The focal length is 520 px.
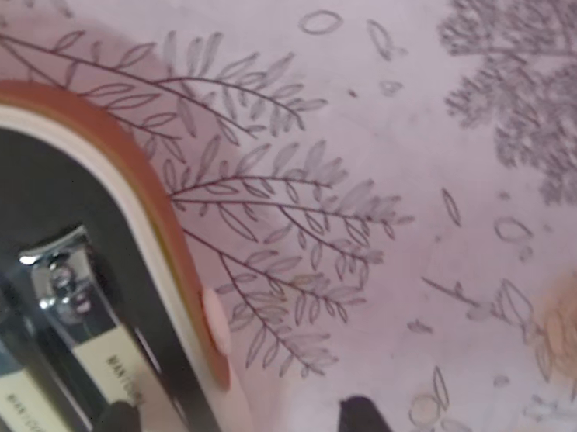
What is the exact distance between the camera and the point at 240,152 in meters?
0.10

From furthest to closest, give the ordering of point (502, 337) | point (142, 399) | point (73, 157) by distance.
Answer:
point (502, 337) > point (142, 399) > point (73, 157)

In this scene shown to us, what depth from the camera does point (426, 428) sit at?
13.4 cm

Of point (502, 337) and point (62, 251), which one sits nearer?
point (62, 251)

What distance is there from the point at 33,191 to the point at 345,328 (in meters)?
0.07

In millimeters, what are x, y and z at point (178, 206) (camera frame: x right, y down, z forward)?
(-22, -2, 104)

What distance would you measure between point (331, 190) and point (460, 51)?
0.04 meters

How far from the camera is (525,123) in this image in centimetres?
11.2

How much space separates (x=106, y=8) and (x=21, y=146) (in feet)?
0.09

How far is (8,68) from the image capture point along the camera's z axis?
8.9 centimetres

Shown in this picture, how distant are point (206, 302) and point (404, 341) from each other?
4.6cm

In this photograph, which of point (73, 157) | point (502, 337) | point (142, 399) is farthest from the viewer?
point (502, 337)

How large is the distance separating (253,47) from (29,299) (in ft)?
0.20

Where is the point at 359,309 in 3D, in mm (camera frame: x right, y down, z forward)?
(15, 18, 120)

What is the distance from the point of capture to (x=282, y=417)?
12.6 centimetres

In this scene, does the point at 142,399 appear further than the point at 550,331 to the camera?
No

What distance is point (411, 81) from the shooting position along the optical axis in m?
0.10

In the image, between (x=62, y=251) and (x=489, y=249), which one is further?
(x=489, y=249)

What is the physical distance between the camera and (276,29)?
95 millimetres

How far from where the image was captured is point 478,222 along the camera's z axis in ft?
0.39

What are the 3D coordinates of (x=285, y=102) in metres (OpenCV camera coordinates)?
(-0.001, -0.021, 0.101)

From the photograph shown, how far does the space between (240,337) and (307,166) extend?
0.125 feet

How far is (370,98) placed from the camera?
104 mm
